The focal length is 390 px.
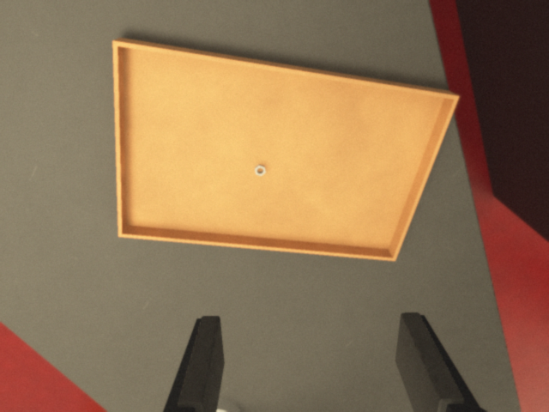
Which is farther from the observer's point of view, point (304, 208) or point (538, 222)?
point (538, 222)

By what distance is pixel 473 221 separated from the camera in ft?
1.467

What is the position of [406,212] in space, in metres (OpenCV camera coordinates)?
(0.140, 0.007, 0.420)

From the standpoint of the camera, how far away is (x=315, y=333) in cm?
51.6

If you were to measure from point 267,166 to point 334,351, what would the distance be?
0.959 ft

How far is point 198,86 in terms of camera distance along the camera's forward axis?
0.346m

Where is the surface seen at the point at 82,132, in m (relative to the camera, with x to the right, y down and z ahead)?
(-0.175, -0.067, 0.360)

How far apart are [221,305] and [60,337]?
0.202m

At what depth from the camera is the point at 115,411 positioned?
1.840 feet

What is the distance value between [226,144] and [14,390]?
1721 mm

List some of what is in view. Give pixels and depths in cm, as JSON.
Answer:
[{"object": "nut", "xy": [260, 172], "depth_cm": 38.9}, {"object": "tray", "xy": [279, 122], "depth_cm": 36.8}]

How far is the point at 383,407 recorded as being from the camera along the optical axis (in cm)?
60.9

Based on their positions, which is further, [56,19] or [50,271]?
[50,271]

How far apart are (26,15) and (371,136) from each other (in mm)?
311

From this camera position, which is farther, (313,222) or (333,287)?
(333,287)

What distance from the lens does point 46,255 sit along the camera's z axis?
1.386 ft

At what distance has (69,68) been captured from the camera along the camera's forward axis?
1.091 feet

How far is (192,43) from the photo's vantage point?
0.331 metres
